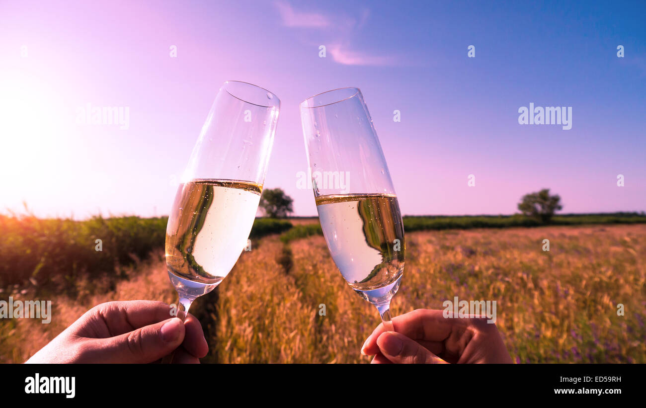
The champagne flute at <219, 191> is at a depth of 8 inches.
